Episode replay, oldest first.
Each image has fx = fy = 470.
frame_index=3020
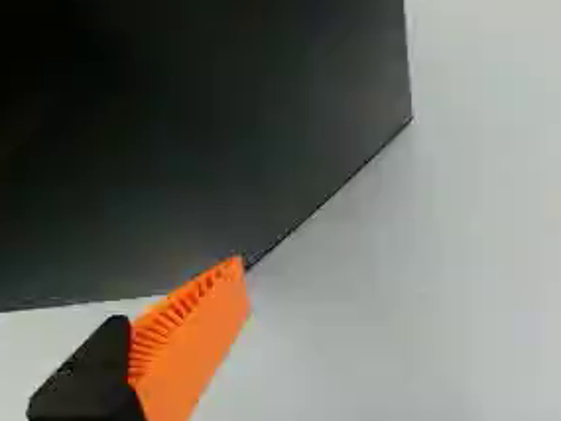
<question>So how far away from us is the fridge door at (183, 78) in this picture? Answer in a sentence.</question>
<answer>It's 39.5 cm away.</answer>
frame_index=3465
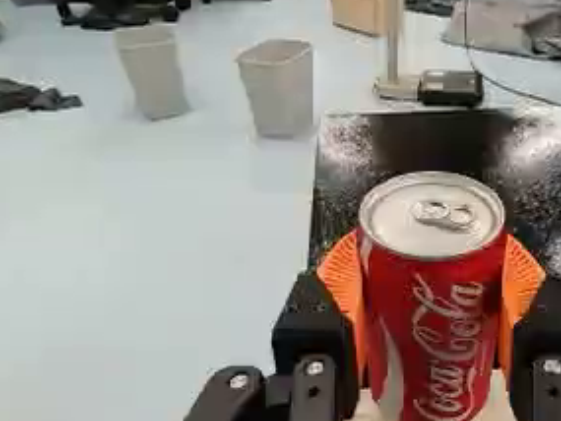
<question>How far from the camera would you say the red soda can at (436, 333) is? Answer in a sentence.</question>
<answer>That's 17.9 cm.</answer>
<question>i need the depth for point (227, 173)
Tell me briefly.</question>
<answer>Maybe 205.1 cm.</answer>
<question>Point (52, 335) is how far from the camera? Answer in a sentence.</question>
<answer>It's 146.3 cm away.</answer>
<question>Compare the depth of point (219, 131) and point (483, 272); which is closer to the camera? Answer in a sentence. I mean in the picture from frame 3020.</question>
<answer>Point (219, 131) is nearer the lens.</answer>
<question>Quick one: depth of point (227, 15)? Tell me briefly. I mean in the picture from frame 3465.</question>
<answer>Maybe 441.1 cm.</answer>
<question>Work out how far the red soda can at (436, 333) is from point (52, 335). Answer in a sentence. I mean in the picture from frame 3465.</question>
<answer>I get 144.4 cm.</answer>
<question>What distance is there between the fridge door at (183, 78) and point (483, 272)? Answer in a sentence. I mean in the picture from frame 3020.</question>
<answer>My estimate is 62.2 cm.</answer>
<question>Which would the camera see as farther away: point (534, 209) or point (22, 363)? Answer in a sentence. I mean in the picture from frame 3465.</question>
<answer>My answer is point (22, 363).</answer>
